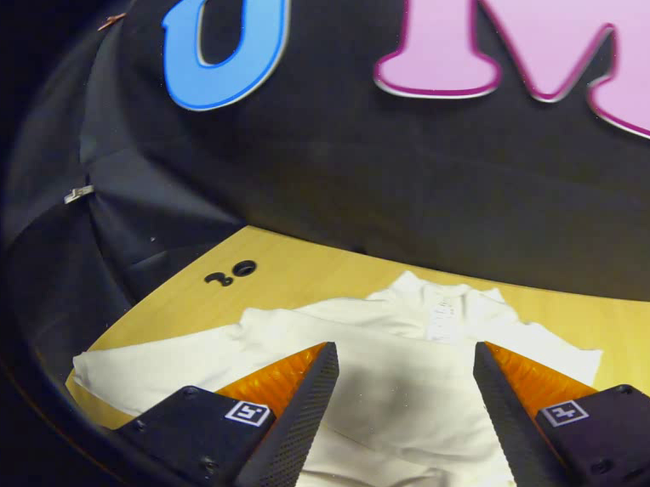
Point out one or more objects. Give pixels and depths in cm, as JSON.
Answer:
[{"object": "cream-white long-sleeved cloth garment", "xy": [396, 393], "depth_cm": 26.8}, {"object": "black cloth booth wall", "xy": [447, 181], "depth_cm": 30.5}, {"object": "light wooden worktop", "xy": [617, 325], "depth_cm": 23.9}, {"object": "small white label", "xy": [440, 317], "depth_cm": 36.5}]

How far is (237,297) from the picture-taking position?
0.49 meters

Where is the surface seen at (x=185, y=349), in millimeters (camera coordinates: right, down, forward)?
(-232, 184, 358)

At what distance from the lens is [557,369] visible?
227mm

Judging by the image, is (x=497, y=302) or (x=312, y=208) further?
(x=312, y=208)

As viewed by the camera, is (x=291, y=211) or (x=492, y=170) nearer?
(x=492, y=170)

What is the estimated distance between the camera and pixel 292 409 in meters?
0.09

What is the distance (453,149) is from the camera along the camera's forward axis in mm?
267

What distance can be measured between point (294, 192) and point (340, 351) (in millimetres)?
297

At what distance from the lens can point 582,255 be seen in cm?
27.1

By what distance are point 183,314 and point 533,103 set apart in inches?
25.43

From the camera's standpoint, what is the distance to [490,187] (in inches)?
11.03

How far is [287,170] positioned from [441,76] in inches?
11.12

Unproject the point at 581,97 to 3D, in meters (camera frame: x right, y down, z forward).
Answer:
(0.240, -0.169, 0.139)

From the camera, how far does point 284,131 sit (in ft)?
1.18

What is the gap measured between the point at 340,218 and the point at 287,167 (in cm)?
13.3

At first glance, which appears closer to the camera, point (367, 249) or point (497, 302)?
point (497, 302)

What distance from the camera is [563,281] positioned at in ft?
1.07
